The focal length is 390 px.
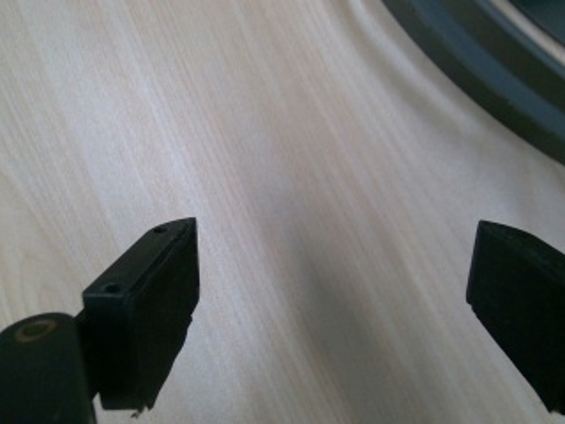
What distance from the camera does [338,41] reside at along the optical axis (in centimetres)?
14.3

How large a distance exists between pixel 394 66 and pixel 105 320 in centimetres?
12.6

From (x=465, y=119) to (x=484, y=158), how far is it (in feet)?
0.05

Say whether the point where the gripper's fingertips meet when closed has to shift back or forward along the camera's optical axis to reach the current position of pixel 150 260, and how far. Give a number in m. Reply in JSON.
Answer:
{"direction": "back", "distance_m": 0.036}

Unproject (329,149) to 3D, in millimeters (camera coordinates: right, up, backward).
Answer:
(18, 23, -143)

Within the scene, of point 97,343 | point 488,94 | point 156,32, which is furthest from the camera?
point 156,32

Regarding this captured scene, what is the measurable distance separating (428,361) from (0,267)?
170 mm

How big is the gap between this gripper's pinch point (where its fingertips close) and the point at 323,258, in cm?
3.3

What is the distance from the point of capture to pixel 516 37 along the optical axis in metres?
0.10

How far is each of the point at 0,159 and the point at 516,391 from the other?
0.22 meters

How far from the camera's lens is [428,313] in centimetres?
13.8

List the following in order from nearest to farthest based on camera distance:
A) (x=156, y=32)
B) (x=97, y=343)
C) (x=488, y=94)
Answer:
(x=97, y=343), (x=488, y=94), (x=156, y=32)

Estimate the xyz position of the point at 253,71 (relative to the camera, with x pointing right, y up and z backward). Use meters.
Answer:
(-0.011, 0.053, -0.146)

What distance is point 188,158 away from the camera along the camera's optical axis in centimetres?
14.9

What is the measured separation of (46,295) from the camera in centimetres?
15.4

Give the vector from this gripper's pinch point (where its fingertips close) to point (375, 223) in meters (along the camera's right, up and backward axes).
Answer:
(0.021, 0.002, -0.029)

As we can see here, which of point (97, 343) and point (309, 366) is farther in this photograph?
point (309, 366)

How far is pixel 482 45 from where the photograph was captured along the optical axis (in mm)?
109

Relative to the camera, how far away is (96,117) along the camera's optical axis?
153 mm

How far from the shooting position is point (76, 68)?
0.15 m

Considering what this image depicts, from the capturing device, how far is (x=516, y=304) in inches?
3.02

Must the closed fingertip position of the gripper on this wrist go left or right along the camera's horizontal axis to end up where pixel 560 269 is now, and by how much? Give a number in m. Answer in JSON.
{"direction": "right", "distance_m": 0.038}

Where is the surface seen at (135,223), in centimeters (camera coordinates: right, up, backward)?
(-5.7, -0.4, -15.1)

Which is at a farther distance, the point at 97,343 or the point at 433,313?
the point at 433,313

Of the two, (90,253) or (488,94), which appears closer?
(488,94)

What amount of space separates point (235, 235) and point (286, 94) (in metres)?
0.06
